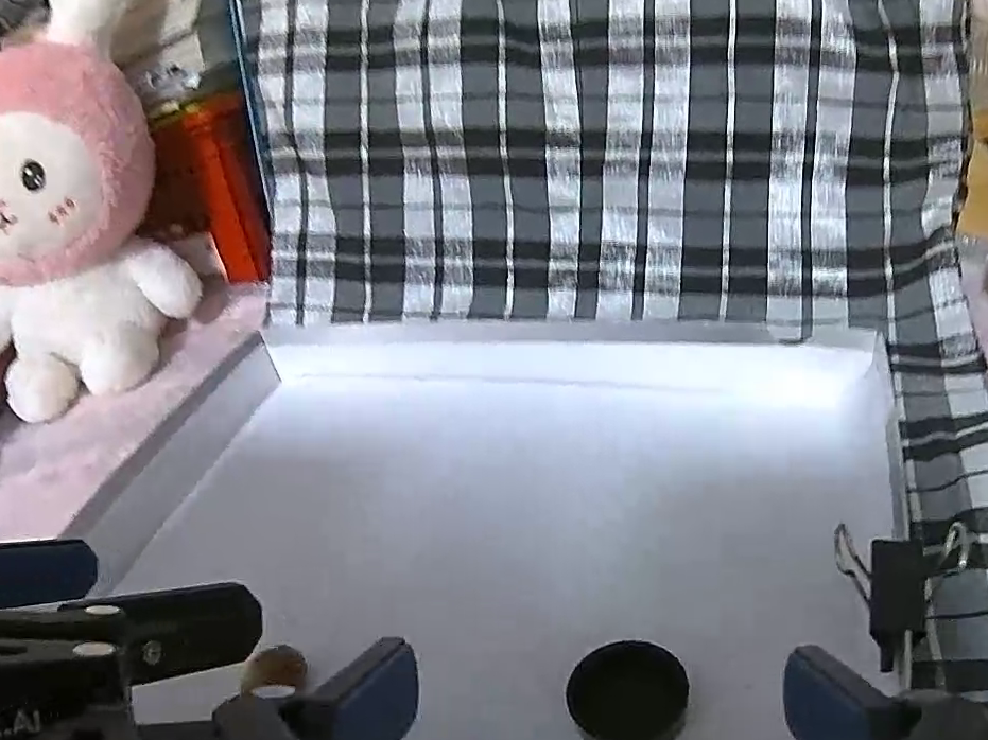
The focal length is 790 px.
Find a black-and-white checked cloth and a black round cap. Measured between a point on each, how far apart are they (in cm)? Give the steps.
Black-and-white checked cloth: at (631, 72), depth ≈ 37.9 cm
Black round cap: at (626, 694), depth ≈ 21.7 cm
Offset across the image ≈ 27.0 cm
Depth offset = 37.9 − 21.7 = 16.2 cm
Distance = √(offset across the image² + depth offset²) = √(27.0² + 16.2²) = 31.5 cm
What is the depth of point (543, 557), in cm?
27.5
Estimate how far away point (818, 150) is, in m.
0.38
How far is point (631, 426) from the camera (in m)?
0.33
